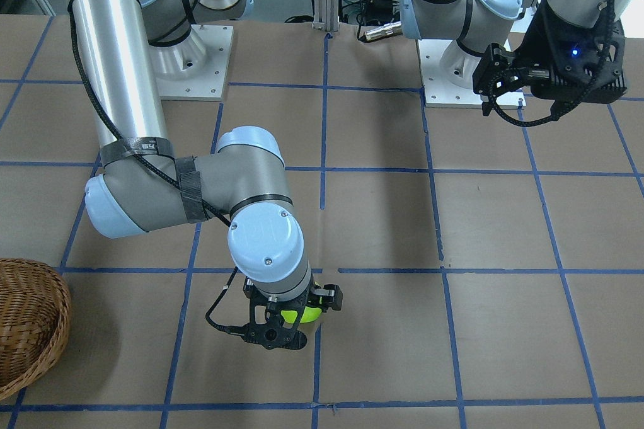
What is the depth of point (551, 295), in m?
0.852
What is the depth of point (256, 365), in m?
0.763
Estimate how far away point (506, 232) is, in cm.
91.5
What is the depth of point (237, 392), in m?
0.739
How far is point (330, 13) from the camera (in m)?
1.145
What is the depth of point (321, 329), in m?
0.800
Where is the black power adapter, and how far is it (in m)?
(380, 0), 2.229 m
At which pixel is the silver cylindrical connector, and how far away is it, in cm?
(387, 29), 117.3 cm
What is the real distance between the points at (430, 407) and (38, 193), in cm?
88.1
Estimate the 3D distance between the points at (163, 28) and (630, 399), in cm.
116.6
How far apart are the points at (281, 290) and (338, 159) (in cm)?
50.2
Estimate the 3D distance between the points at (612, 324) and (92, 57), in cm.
93.7
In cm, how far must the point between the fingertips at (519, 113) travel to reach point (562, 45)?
16.7
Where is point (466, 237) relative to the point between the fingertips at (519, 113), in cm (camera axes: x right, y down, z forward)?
0.9, 18.9, 31.8
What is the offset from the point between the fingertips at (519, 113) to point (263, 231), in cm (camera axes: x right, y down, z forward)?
-31.3, 15.0, -12.8
